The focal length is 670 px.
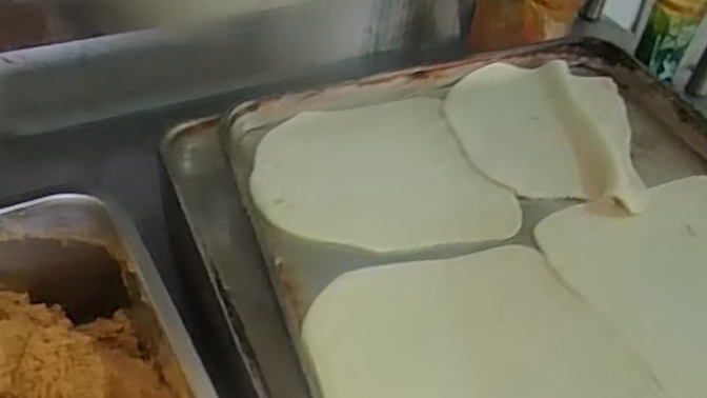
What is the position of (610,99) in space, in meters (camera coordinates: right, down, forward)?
(0.237, -0.092, 0.622)

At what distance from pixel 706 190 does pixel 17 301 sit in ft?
1.851

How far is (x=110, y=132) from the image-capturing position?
792mm

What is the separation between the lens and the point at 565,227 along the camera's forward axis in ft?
1.683

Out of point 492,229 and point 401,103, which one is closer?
point 492,229

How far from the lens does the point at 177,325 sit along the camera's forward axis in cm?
44.6

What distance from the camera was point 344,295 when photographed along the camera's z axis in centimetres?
46.5

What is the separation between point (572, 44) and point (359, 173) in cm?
27.8

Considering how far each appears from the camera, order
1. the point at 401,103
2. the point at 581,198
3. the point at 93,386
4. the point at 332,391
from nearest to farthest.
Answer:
the point at 332,391 < the point at 93,386 < the point at 581,198 < the point at 401,103

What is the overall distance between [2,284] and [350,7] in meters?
0.585

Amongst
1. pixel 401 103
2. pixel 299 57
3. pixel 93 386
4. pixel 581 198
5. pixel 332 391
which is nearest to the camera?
pixel 332 391

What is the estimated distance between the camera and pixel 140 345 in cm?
55.6

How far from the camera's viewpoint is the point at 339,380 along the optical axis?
41.2 centimetres

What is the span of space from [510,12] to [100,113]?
542mm

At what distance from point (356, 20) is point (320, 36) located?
0.237 ft

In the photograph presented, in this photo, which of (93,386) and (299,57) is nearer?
(93,386)

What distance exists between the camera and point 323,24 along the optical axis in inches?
35.85

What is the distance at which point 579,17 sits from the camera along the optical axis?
3.670 ft

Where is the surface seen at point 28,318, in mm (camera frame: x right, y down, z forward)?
(-262, 97, 545)

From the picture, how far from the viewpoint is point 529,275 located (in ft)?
1.568

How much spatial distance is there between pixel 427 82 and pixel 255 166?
0.618 feet

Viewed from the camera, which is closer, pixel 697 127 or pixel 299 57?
pixel 697 127

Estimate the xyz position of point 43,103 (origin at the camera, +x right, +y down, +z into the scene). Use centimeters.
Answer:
(-37.6, -11.6, 81.8)
